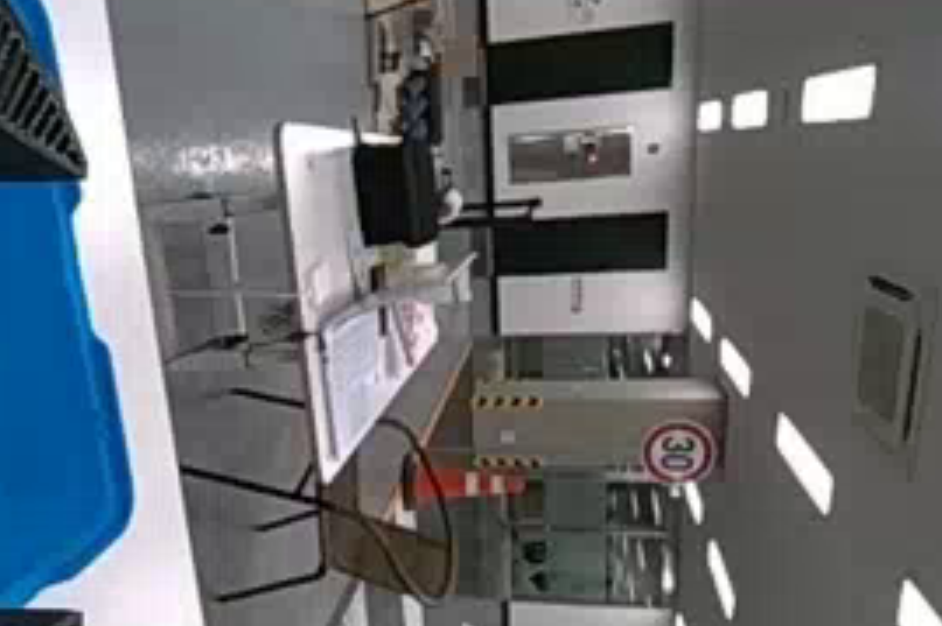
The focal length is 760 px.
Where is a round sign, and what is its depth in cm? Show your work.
Position in the image: (677, 442)
Edges: (646, 451), (716, 451)
Span in pixels = 716 - 646 = 70 px
Real span ~ 43.5 cm
Depth = focal length * real span / span in pixels = 760 * 43.5 / 70 = 472.3 cm
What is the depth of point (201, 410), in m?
2.393
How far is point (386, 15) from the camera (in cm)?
470.4
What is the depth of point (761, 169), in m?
6.140
